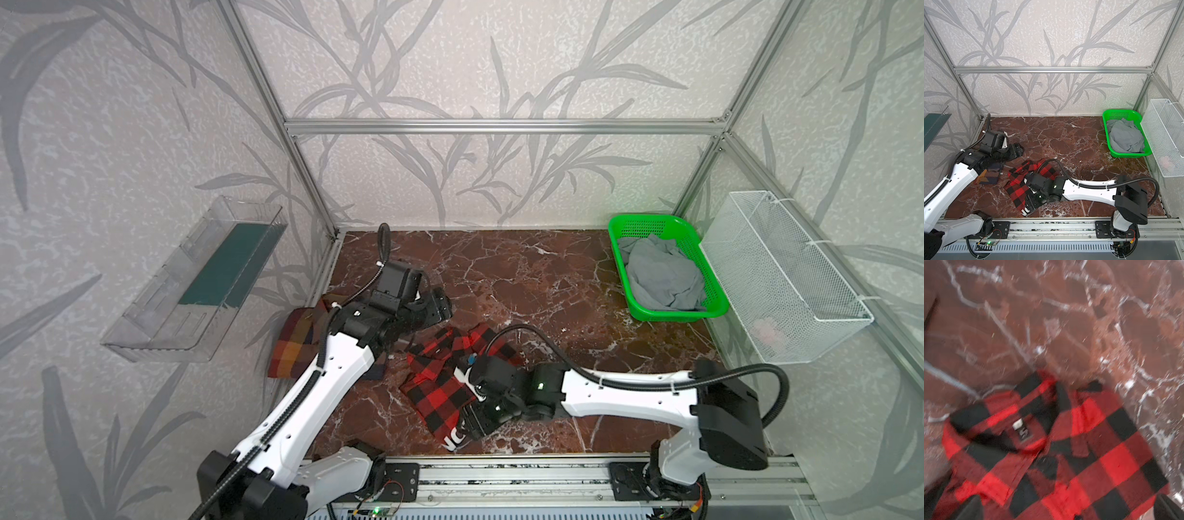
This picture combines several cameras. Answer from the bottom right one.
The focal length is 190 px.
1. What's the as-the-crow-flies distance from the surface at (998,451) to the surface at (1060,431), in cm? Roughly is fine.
8 cm
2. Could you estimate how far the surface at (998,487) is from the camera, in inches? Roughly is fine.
9 in
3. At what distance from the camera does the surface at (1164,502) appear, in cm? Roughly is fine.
8 cm
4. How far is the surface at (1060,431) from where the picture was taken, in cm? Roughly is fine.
24 cm
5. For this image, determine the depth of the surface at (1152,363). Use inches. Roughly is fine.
14 in
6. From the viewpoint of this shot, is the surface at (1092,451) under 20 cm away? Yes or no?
no
